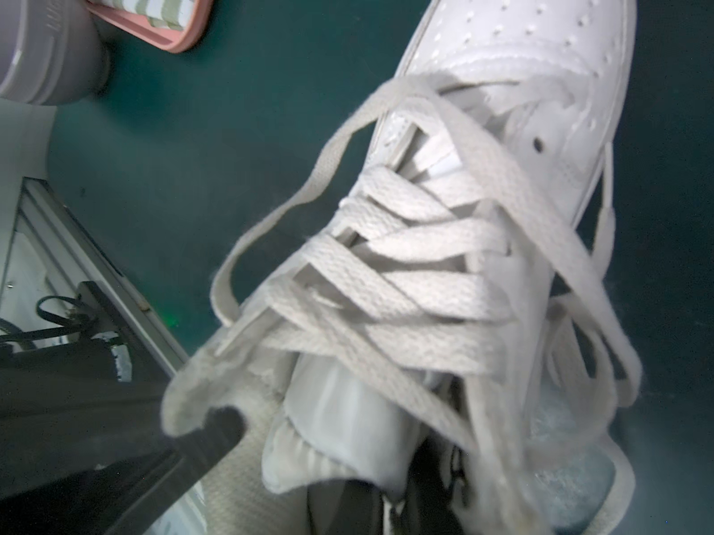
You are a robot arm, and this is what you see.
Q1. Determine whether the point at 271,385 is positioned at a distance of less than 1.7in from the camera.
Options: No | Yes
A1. No

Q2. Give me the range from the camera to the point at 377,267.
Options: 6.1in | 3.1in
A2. 3.1in

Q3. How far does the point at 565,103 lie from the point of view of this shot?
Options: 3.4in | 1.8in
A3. 3.4in

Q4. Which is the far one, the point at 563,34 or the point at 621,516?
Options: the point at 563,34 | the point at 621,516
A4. the point at 621,516

